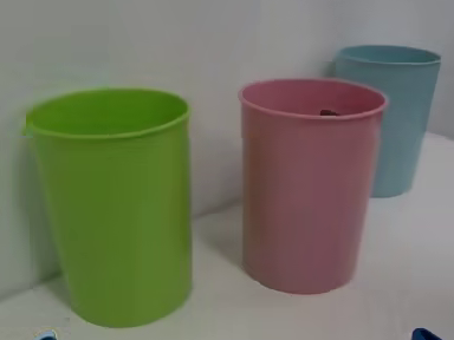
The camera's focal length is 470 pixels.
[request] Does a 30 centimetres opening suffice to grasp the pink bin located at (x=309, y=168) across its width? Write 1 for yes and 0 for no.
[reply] 1
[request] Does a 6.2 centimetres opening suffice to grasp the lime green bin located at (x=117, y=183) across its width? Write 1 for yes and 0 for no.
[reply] 0
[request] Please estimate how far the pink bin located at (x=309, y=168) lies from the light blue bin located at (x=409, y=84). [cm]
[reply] approx 31.8 centimetres
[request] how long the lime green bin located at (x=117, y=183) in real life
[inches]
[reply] Approximately 10.7 inches.
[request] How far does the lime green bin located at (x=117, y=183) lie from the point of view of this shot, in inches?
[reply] About 16.9 inches from the camera.
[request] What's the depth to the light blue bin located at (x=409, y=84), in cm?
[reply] About 69.6 centimetres from the camera.
